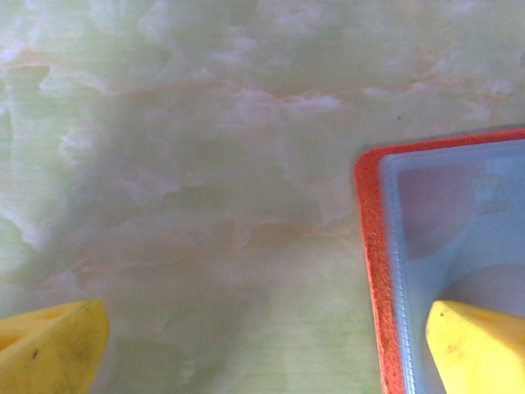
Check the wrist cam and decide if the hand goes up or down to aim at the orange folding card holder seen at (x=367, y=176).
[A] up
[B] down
[A]
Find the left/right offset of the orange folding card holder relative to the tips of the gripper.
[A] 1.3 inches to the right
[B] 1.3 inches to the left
[A]
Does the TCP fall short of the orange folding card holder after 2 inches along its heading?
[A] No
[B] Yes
[A]
